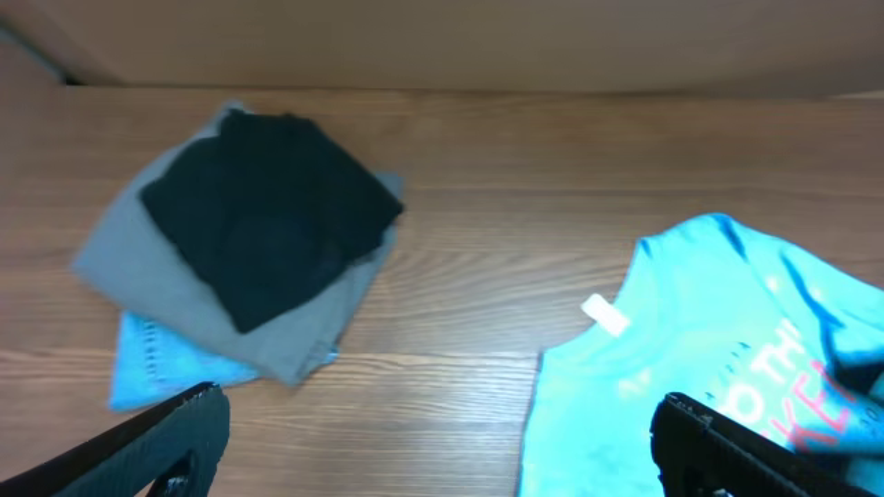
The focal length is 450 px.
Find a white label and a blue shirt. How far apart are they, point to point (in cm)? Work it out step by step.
White label: pixel (597, 308), depth ≈ 52.0 cm
Blue shirt: pixel (743, 312), depth ≈ 52.3 cm
Difference in the image plane ≈ 17.5 cm
Depth difference = 52.3 − 52.0 = 0.3 cm
Total distance = √(difference in the image plane² + depth difference²) = √(17.5² + 0.3²) = 17.5 cm
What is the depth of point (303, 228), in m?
0.429
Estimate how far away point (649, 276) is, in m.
0.538
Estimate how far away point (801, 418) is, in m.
0.476
